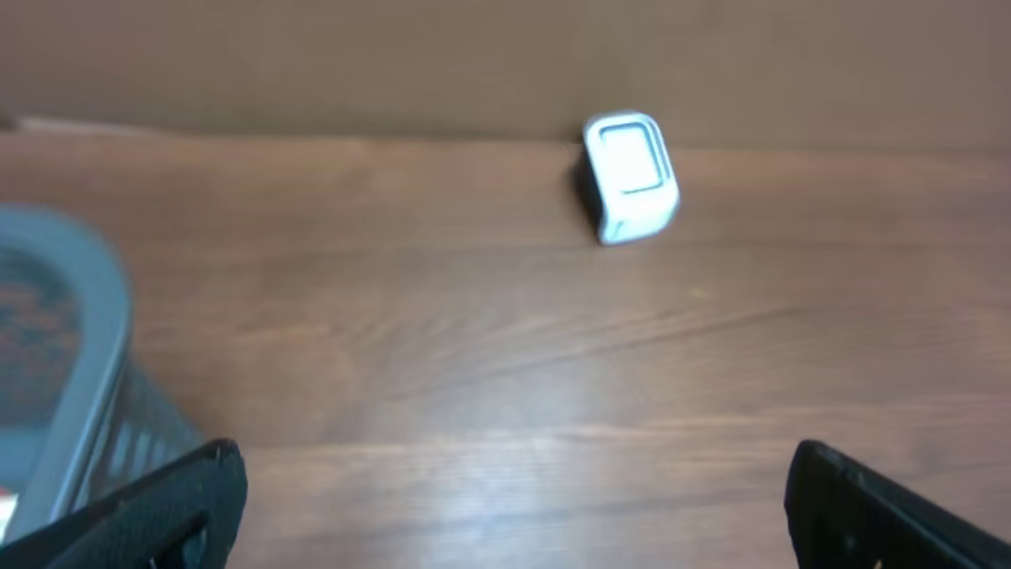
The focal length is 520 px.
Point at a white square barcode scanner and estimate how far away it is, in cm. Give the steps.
Position in the image: (623, 139)
Endpoints: (622, 111), (642, 238)
Apparent size = √((642 - 622)² + (238 - 111)²) = 129 px
Real size ≈ 14.8 cm
Distance from the camera = focal length × real size / apparent size = 520 × 14.8 / 129 = 59.7 cm
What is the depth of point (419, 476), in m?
0.462
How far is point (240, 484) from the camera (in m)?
0.094
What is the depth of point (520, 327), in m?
0.548
